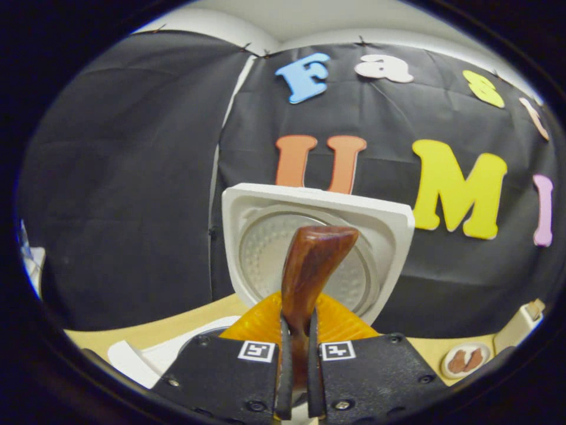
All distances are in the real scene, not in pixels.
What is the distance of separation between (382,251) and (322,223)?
7.1 centimetres

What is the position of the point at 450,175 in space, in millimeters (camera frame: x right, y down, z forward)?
(520, -140, 405)

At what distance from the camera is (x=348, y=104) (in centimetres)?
56.0

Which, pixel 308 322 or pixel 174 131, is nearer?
pixel 308 322

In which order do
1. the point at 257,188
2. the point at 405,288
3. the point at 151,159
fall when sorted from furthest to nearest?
the point at 151,159, the point at 405,288, the point at 257,188

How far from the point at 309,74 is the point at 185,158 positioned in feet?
2.254

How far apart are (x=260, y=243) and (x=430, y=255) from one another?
1.755 feet

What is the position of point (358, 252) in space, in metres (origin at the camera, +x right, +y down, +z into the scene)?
(0.075, 0.046, 0.174)

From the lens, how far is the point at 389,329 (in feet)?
1.554

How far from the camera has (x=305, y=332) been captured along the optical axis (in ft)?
0.304

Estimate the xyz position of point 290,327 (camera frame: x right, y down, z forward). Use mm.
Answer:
(4, 79, 94)

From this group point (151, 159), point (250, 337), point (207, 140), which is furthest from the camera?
point (207, 140)

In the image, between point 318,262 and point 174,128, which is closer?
point 318,262

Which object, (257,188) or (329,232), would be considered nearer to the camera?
(329,232)

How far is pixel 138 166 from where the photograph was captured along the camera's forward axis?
57.2 centimetres

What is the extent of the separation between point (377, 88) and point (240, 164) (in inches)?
26.06

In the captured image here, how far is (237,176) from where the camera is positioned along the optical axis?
75.7 centimetres

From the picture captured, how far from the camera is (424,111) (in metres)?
0.424

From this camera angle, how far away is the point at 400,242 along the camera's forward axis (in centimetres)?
14.8

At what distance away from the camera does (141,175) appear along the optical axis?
57.9 centimetres

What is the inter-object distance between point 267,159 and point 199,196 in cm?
34.3

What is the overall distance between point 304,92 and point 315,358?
2.868ft

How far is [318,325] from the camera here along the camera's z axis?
0.285 feet
